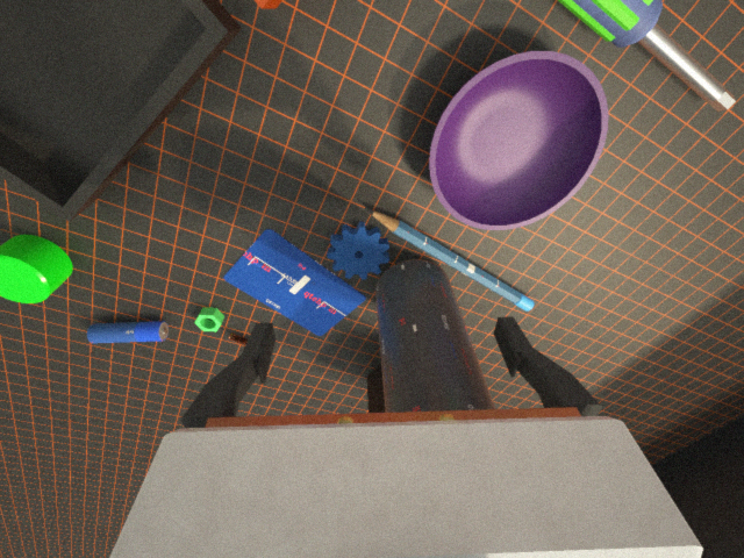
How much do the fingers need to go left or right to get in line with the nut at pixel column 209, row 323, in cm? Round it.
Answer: Close to 12 cm left.
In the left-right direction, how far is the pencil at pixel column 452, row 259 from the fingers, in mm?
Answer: Maybe 49 mm right.
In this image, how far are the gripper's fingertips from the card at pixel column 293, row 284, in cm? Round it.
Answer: 10 cm in a straight line.
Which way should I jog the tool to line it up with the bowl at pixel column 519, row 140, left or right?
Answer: Right, no doubt.
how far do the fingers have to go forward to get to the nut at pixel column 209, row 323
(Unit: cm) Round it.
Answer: Something like 7 cm.
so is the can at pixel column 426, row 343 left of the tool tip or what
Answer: no
